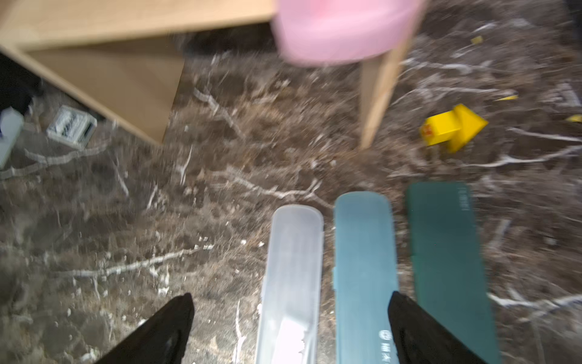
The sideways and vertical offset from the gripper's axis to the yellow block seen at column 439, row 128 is 206 mm right and 30 mm up.
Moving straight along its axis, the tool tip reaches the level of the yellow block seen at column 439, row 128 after 223 mm.
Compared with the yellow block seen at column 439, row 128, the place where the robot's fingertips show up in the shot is lower.
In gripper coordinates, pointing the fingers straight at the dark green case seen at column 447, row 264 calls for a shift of 187 mm right and 96 mm down.
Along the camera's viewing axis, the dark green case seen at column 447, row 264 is 240 mm out.
